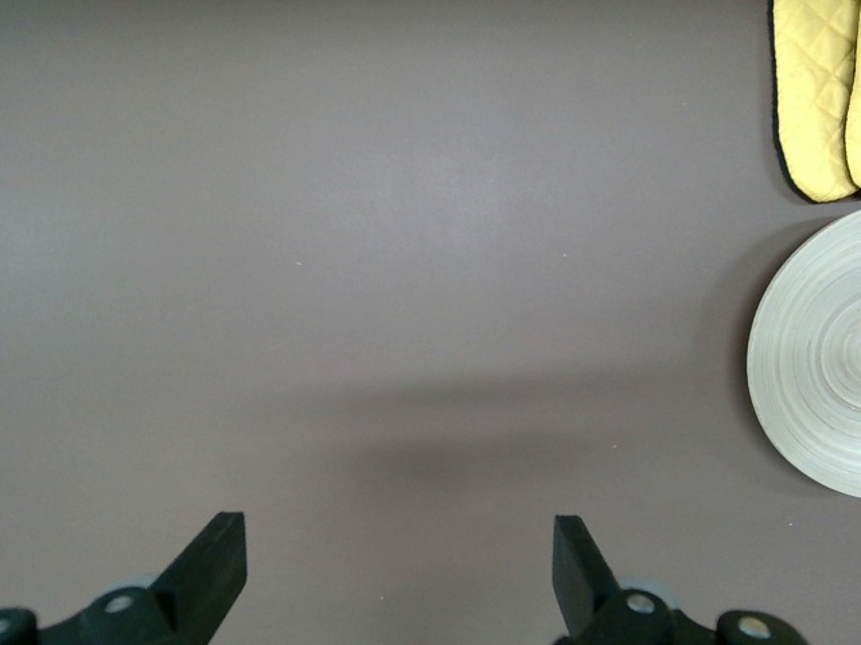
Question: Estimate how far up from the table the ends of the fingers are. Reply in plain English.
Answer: The tips are 39.3 centimeters up.

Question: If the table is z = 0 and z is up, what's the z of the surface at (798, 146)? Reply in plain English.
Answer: Its height is 1.7 centimeters.

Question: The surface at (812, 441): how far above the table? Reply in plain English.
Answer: It's 2.1 centimeters up.

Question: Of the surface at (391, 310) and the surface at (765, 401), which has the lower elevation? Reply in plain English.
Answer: It's the surface at (391, 310).

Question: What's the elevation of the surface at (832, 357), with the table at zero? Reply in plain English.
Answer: It's 1.6 centimeters up.

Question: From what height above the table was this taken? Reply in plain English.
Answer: It's 55.0 centimeters up.

